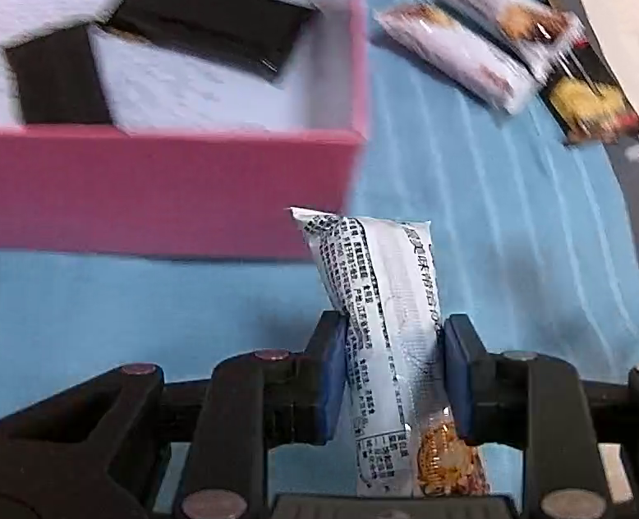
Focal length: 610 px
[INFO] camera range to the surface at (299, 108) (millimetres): 332
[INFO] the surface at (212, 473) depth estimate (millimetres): 72
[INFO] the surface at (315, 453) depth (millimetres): 269
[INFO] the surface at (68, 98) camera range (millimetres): 306
